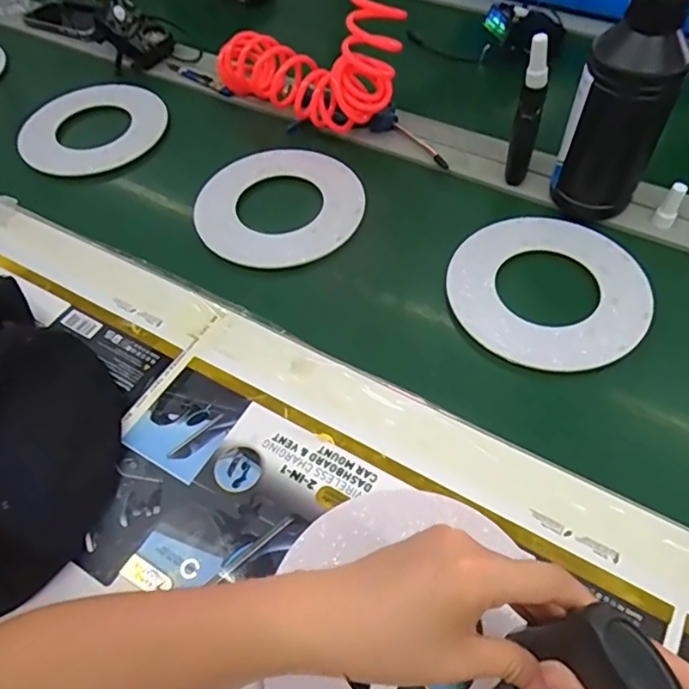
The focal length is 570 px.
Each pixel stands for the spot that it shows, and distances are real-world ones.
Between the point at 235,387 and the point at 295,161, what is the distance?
1.043 feet

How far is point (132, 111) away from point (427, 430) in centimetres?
61.0

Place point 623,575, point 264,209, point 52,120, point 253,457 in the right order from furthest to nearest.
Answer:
1. point 52,120
2. point 264,209
3. point 253,457
4. point 623,575

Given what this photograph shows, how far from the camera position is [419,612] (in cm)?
26.1

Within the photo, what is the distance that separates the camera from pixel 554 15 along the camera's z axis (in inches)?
33.54

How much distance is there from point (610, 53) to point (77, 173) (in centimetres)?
62.5

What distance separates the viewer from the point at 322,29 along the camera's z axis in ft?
3.368

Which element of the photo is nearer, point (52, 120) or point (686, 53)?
point (686, 53)

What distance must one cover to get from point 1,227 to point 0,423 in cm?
34.2

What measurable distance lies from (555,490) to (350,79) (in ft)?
1.695

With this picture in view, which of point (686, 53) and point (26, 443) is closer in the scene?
point (26, 443)

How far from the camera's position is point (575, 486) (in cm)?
46.0

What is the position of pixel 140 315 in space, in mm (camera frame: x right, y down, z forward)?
(-208, -29, 584)

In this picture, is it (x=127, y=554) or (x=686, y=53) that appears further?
(x=686, y=53)

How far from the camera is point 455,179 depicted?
0.699m

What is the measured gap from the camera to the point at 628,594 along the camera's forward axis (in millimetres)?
414

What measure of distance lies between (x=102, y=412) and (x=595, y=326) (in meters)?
0.461

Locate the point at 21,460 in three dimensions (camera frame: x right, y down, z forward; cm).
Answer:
(-24.8, 9.0, 44.1)

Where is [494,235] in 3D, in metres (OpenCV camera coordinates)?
(0.161, -0.117, 0.614)

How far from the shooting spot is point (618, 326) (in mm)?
542

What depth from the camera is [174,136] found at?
79.4 centimetres

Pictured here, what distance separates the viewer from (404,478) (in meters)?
0.472

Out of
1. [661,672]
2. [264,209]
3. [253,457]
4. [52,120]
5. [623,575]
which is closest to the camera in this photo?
[661,672]
